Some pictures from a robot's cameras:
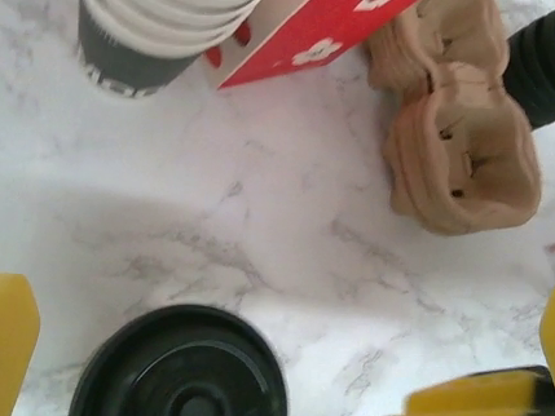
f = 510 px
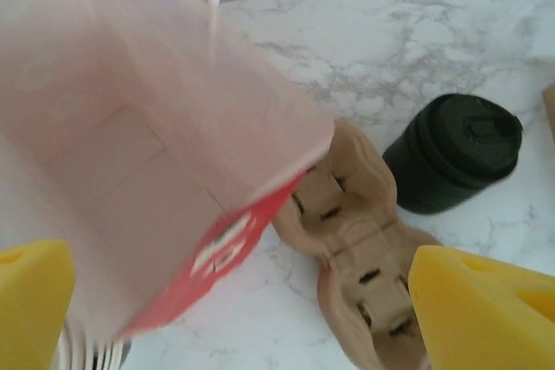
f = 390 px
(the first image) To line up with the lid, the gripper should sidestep left.
